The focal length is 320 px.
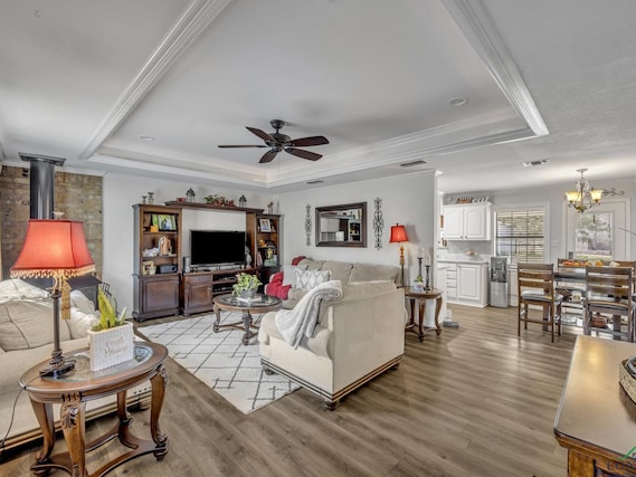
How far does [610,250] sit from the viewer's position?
221 inches

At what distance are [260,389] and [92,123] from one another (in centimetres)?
312

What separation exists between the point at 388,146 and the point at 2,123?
4.32 m

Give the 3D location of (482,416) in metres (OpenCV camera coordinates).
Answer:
(1.28, 1.38, 2.44)

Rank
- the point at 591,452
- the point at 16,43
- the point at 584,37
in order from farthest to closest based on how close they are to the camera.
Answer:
the point at 16,43, the point at 584,37, the point at 591,452

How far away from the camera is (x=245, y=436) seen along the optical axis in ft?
7.36

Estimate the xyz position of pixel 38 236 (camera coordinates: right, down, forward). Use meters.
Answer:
(-1.47, -0.01, 1.73)

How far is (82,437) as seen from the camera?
1692 millimetres

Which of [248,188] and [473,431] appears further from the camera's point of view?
[248,188]

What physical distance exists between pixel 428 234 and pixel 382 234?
83 cm

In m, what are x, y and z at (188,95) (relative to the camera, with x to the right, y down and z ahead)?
(-1.22, -1.36, 3.07)

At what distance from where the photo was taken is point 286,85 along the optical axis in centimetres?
282

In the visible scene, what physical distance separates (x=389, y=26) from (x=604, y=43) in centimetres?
119

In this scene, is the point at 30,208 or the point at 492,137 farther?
the point at 30,208

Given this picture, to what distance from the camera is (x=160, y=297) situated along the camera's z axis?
5.35 m

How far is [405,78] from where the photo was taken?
268 centimetres

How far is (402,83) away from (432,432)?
110 inches

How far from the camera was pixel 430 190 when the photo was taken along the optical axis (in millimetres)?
4807

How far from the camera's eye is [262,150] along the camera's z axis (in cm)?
492

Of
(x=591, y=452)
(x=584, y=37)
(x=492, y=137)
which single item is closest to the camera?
(x=591, y=452)

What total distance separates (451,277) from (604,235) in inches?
109

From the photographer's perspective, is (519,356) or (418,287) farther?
(418,287)

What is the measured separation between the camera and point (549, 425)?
2.29 metres
